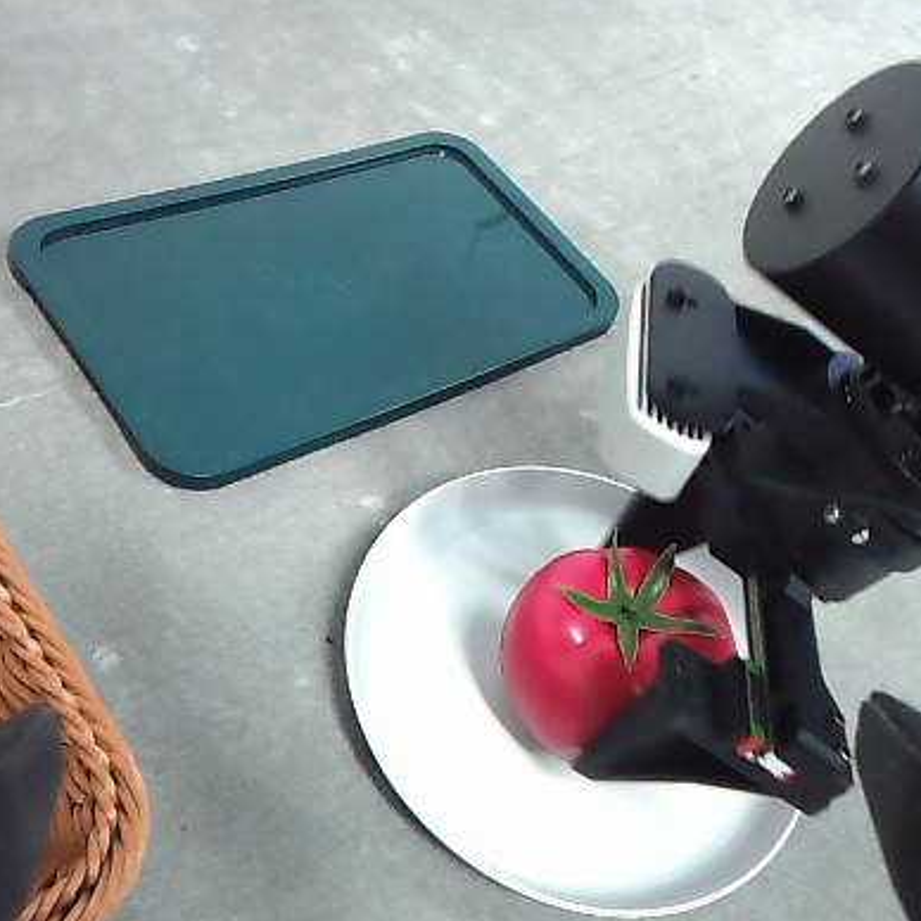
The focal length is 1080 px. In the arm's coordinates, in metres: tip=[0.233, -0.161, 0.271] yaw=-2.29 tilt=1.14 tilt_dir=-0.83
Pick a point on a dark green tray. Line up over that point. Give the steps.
Dark green tray: at (309, 293)
Going straight down, the gripper lands: below the image
Offset right in the image ≈ -0.028 m
Offset up in the image ≈ 0.366 m
Image right, in the arm's axes = (cos(yaw), sin(yaw)) = (cos(-2.29), sin(-2.29)) = (-0.659, -0.752)
Image up, in the arm's axes = (-sin(yaw), cos(yaw)) = (0.752, -0.659)
Move = offset right * image right + offset up * image up = -0.028 * (-0.659, -0.752) + 0.366 * (0.752, -0.659) = (0.294, -0.220) m
New position = tip + move = (0.233, -0.161) + (0.294, -0.220) = (0.527, -0.381) m
Distance to move = sqrt(0.294^2 + (-0.220)^2) = 0.367 m
Lined up before the move (within 0.02 m)? 0.367 >= 0.02, so no
